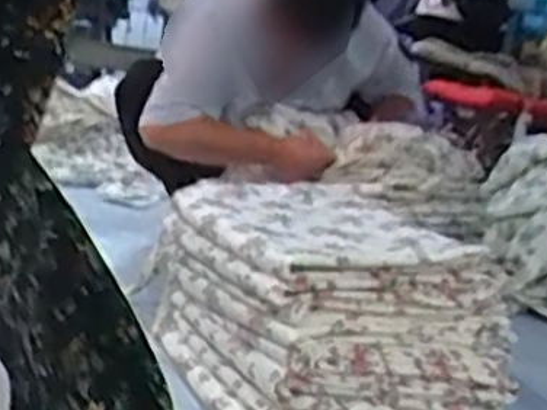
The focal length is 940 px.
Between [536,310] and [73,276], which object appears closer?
[73,276]

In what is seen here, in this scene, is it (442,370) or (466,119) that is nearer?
(442,370)

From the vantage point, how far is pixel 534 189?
179.6cm

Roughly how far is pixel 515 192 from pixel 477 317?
33.16 inches

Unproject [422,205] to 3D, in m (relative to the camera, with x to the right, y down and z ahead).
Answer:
(0.225, 0.002, 1.455)

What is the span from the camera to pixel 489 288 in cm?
104.2

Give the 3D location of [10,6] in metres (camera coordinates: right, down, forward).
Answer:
(-0.061, -0.046, 0.214)

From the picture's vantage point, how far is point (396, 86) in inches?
68.13

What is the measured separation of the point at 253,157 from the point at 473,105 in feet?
4.270

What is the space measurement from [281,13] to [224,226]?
768mm

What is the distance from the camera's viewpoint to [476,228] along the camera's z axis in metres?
1.533

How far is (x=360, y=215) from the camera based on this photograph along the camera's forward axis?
48.15 inches

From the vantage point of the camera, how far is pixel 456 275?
3.449 ft

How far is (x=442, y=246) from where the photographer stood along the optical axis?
1063 mm

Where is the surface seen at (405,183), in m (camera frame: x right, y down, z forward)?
(0.204, -0.032, 1.492)

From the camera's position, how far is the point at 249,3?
6.142 ft

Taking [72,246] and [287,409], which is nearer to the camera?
[72,246]

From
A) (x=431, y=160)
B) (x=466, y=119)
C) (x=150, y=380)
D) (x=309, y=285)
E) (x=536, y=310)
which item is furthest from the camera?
(x=466, y=119)

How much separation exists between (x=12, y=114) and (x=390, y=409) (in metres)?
0.866

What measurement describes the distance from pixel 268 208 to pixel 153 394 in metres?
0.960

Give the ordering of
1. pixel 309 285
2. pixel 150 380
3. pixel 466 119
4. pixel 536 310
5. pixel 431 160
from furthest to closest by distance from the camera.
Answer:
1. pixel 466 119
2. pixel 536 310
3. pixel 431 160
4. pixel 309 285
5. pixel 150 380

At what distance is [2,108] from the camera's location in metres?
0.208

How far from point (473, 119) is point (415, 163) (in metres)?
1.306
